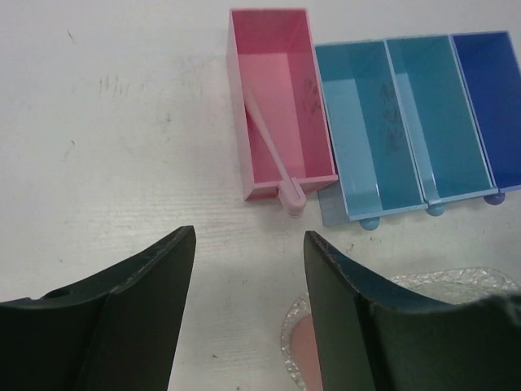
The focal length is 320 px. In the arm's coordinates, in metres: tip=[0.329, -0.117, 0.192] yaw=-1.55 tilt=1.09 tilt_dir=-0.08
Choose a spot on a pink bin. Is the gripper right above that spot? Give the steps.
Pink bin: at (281, 125)
Spot straight below the gripper: (224, 250)
Error right in the image ≈ 0.057 m
Error up in the image ≈ 0.135 m
Image right, in the arm's axes = (cos(yaw), sin(yaw)) = (cos(-1.55), sin(-1.55)) = (0.021, -1.000)
Image up, in the arm's axes = (-sin(yaw), cos(yaw)) = (1.000, 0.021)
Move = error right × image right + error up × image up = 0.057 × (0.021, -1.000) + 0.135 × (1.000, 0.021) = (0.136, -0.054) m
New position = tip + move = (0.329, -0.117) + (0.136, -0.054) = (0.465, -0.171) m
Distance to move = √(0.136² + (-0.054)²) = 0.146 m
Lined up (within 0.02 m)? 0.146 ≥ 0.02, so no
